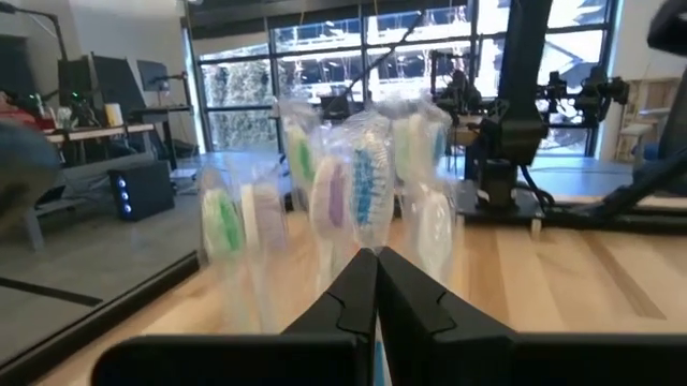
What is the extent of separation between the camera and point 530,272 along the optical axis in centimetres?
39.4

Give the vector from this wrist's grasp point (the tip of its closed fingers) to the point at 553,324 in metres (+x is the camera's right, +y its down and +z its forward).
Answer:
(0.175, 0.095, 0.197)

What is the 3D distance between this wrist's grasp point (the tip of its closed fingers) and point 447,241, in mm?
44

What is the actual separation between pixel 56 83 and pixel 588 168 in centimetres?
576.0

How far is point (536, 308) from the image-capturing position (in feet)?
1.083

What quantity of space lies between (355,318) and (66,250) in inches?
135.72

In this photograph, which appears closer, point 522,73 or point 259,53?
point 522,73

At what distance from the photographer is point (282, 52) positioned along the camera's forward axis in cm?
473.8

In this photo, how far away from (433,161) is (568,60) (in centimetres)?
440.0

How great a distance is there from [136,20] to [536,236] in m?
5.364

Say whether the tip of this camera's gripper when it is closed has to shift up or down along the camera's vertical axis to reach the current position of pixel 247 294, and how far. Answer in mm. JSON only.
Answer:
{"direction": "down", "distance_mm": 21}

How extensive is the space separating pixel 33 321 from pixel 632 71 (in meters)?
5.019

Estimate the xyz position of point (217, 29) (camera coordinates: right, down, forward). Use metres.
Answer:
(-1.825, -2.379, 4.912)

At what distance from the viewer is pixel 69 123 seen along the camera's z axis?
3.099 metres

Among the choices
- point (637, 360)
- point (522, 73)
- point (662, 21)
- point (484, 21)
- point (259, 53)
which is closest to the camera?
point (637, 360)

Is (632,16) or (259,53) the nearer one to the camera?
(632,16)

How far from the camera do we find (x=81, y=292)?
2066mm

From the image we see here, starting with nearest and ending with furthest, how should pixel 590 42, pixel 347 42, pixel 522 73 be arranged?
pixel 522 73, pixel 590 42, pixel 347 42

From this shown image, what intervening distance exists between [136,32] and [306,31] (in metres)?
2.143

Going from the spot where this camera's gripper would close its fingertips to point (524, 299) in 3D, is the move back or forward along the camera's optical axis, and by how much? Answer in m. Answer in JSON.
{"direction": "forward", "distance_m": 0.235}

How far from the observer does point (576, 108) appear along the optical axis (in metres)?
1.480

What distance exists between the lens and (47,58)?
12.017ft

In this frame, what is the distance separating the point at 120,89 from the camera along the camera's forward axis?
3571 mm

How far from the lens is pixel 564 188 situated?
9.999ft

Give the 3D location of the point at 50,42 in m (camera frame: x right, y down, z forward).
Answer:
(-3.150, -1.650, 3.680)

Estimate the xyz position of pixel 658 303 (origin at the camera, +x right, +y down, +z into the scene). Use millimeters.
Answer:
(296, 102, 326)

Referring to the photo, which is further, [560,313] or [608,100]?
[608,100]
